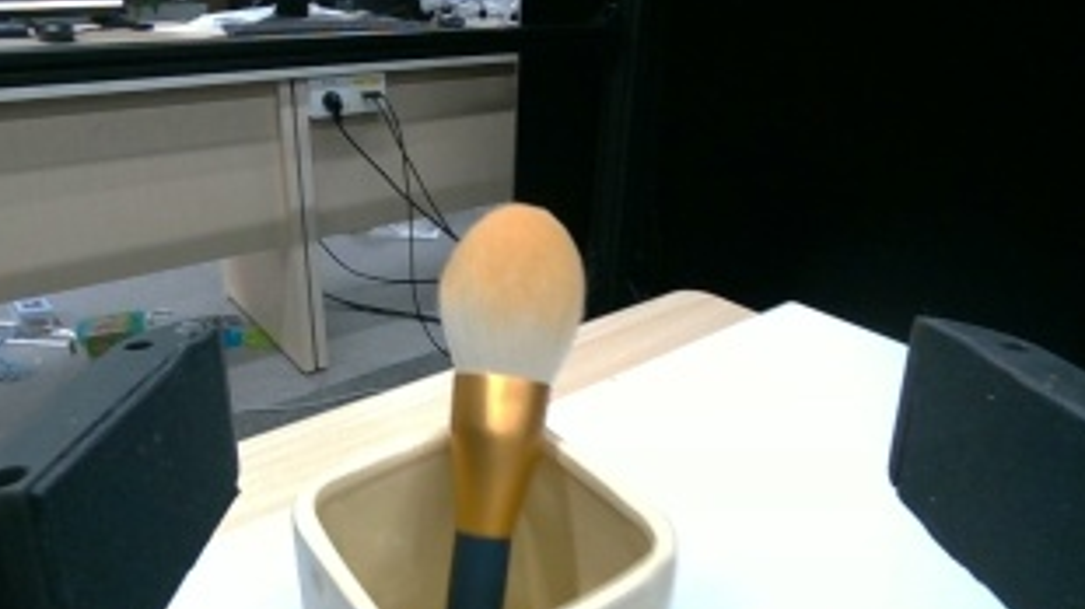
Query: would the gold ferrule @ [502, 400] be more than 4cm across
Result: No.
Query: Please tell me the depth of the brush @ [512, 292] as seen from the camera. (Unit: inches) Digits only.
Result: 8.7
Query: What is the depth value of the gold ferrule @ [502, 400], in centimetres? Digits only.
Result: 22.0
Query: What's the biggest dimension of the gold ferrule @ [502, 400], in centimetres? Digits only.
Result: 4.6
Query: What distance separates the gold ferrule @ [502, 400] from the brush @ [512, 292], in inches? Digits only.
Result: 1.2
